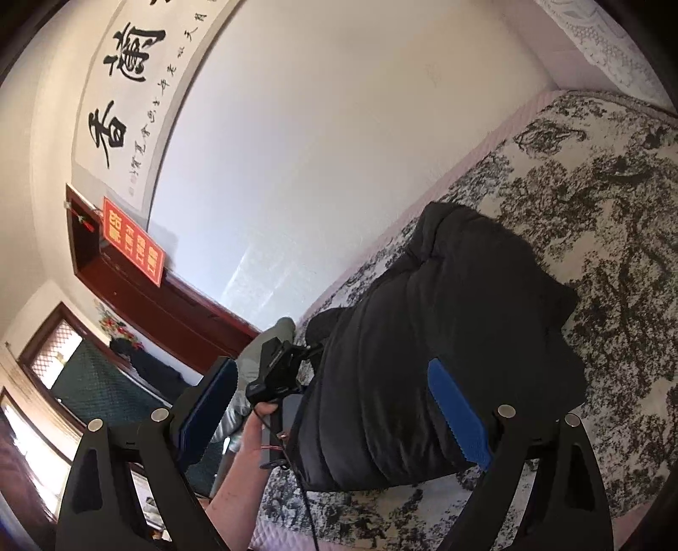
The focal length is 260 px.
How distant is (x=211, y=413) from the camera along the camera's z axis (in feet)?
0.27

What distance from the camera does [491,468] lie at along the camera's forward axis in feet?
0.16

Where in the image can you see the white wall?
(318, 148)

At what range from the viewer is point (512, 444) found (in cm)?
5.4

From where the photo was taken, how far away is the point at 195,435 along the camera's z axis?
0.07 m

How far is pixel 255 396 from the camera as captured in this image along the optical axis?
0.40 metres

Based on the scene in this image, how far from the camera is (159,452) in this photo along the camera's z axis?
0.159 ft
